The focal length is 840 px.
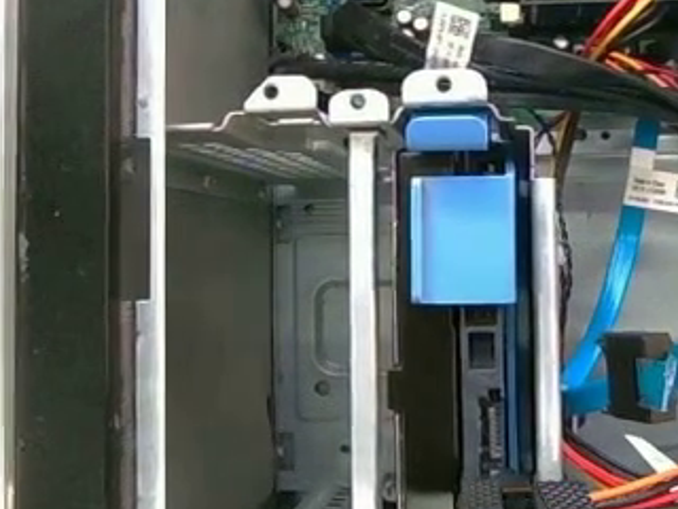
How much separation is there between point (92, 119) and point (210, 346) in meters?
0.103

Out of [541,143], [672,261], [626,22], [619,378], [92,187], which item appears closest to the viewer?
[92,187]

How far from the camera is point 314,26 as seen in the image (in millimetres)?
317

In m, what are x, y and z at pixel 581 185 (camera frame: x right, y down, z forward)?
(0.093, -0.026, 0.314)

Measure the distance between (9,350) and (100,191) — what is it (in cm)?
22.3

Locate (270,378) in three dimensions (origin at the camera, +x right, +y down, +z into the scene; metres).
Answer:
(-0.025, 0.046, 0.326)

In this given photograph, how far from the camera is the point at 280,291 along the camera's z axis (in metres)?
0.336

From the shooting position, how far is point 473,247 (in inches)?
6.68

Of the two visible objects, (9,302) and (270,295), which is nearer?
(270,295)

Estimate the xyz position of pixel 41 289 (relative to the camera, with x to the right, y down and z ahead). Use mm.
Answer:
(-56, 6, 170)

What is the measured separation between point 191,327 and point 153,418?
2.62 inches

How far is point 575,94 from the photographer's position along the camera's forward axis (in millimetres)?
235

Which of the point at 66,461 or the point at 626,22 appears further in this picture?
the point at 626,22

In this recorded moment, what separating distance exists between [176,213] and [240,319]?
67 mm

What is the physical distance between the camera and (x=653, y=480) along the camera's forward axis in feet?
0.565

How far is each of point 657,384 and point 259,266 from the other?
0.523 ft

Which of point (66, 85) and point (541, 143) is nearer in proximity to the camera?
point (66, 85)

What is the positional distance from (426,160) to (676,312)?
0.179m

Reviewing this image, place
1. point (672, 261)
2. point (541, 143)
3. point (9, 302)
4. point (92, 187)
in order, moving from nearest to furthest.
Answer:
1. point (92, 187)
2. point (541, 143)
3. point (672, 261)
4. point (9, 302)

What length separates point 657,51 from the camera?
264mm

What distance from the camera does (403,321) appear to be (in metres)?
0.177

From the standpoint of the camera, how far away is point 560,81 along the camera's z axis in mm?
232

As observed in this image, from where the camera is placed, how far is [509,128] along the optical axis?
6.85 inches
